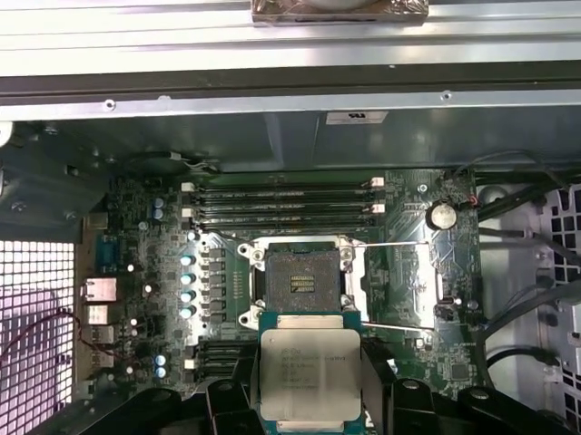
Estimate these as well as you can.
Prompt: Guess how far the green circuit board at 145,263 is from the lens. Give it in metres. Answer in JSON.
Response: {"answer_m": 0.292}

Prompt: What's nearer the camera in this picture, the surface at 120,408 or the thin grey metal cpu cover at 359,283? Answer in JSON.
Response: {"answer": "surface at 120,408"}

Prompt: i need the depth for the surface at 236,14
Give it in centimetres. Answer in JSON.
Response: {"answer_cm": 32.8}

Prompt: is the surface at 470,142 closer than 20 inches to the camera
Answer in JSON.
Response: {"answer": true}

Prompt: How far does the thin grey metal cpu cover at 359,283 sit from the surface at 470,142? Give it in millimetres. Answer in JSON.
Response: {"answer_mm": 128}

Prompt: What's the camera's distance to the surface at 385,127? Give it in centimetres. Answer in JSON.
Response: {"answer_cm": 20.0}

